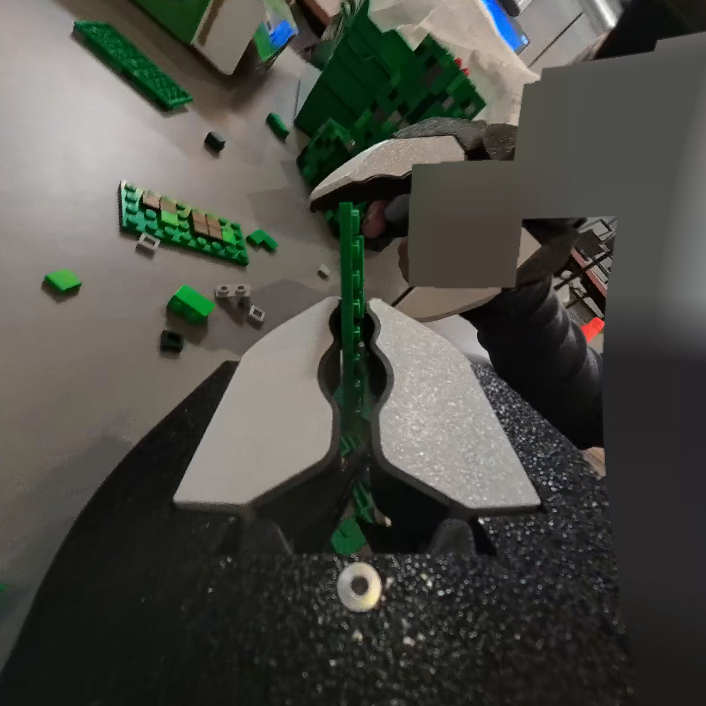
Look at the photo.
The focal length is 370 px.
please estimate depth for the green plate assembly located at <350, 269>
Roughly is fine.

10 centimetres

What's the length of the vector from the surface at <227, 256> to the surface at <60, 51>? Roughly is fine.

15 centimetres

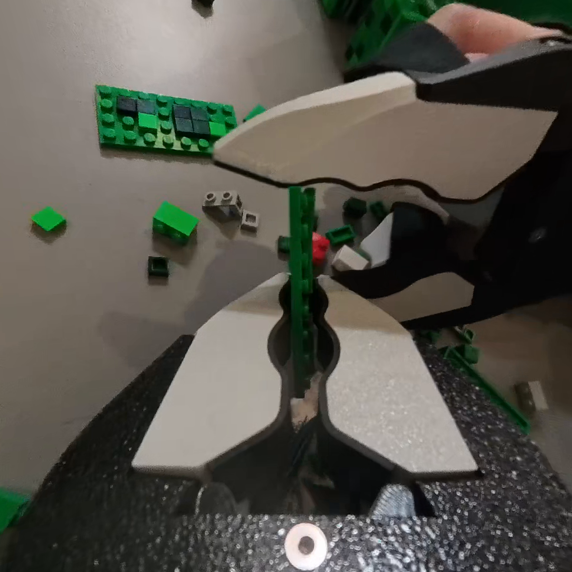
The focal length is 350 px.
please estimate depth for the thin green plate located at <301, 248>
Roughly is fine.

10 centimetres

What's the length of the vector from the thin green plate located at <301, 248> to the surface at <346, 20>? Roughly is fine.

25 centimetres

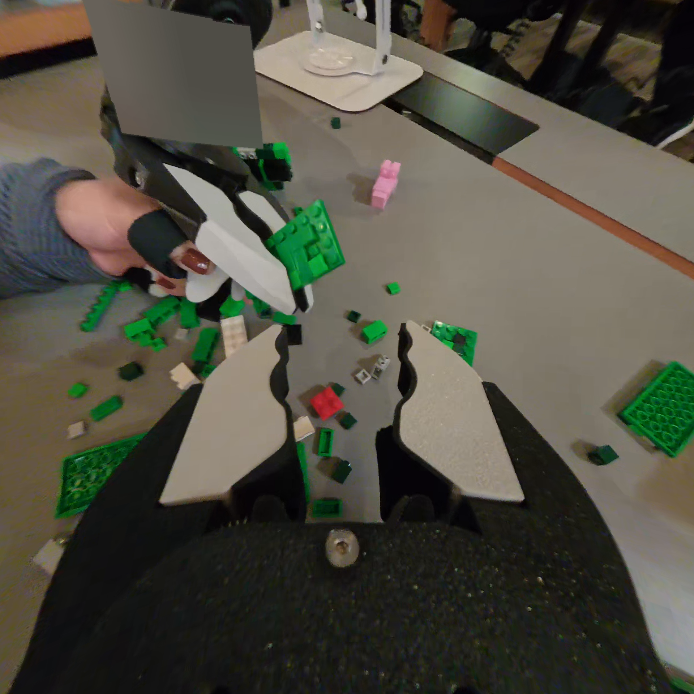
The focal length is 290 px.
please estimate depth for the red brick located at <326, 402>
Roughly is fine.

19 centimetres

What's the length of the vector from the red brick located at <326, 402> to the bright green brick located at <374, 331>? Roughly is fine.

6 centimetres

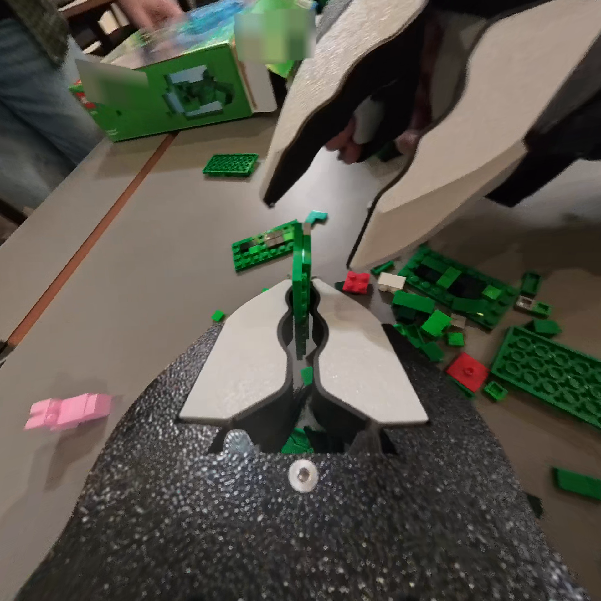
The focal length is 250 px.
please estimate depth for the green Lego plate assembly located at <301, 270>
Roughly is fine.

9 centimetres

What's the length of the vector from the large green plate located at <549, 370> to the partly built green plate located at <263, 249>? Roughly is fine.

20 centimetres

